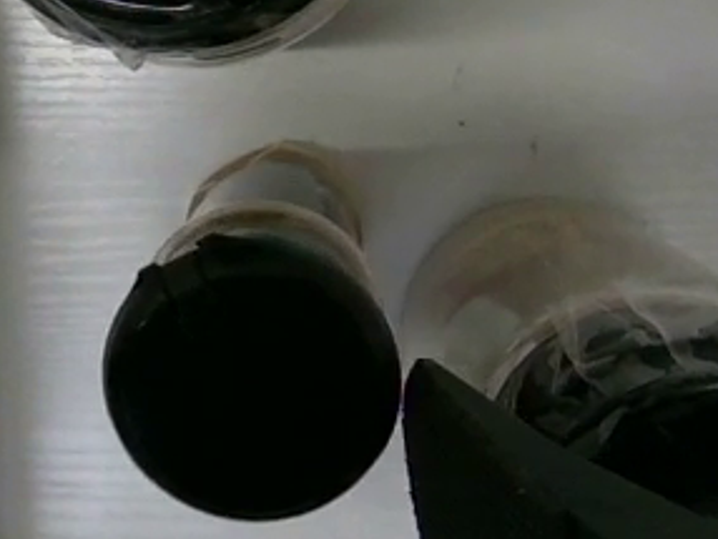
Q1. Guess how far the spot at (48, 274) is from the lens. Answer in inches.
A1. 9.2

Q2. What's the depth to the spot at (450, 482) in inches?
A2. 4.8

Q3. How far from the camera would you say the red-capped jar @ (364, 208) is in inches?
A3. not in view

